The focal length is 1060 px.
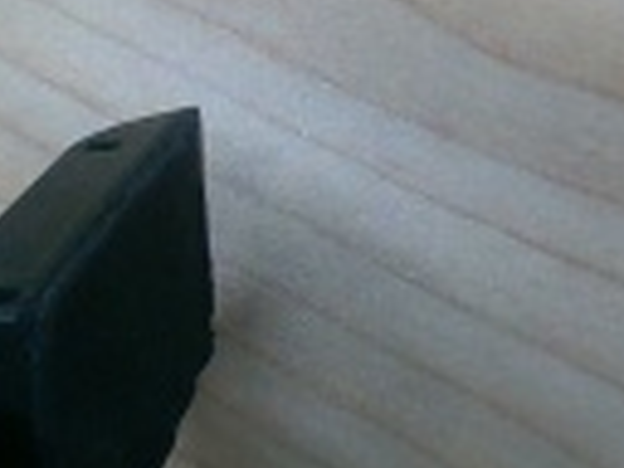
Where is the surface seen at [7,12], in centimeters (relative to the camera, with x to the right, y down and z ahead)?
(-3.6, -2.7, 13.3)

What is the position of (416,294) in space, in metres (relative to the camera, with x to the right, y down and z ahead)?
(0.011, 0.006, 0.110)

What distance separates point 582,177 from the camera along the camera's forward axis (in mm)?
113

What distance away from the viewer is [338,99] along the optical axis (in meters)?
0.12

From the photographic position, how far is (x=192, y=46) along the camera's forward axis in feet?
0.42

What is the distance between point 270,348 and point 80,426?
0.128 feet

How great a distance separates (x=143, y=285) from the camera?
0.08m

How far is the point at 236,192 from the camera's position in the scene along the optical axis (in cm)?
11.8

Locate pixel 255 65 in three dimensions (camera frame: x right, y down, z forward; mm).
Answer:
(-6, -20, 124)

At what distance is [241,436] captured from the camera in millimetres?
107

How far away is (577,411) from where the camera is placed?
0.10 m

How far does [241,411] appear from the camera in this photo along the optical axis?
10.8cm

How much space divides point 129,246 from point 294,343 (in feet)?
0.11

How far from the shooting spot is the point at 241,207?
117 millimetres
